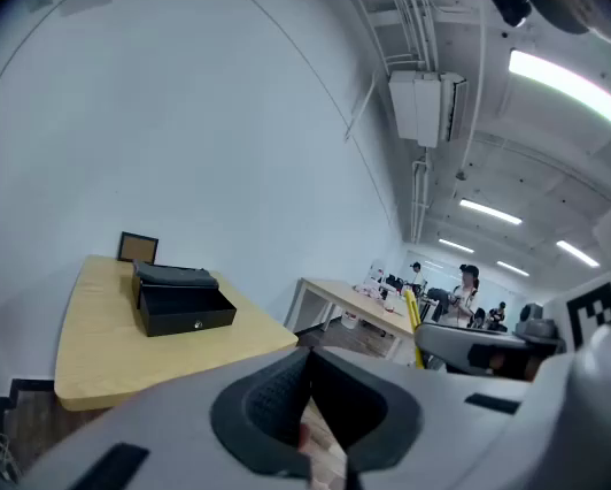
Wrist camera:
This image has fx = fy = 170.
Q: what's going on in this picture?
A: a gripper's camera looks out over a room with white walls, where a black box sits on a light wooden table and a few people are in the background.
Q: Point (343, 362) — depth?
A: about 0.079 m
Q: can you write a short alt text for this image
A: wide-angle gripper view of a black box on a pale wooden table in a bright workspace.
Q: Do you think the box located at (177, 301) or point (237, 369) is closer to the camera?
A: point (237, 369)
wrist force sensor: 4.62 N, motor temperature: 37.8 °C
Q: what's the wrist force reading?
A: 4.62 N
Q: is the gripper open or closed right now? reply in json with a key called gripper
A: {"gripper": "closed"}
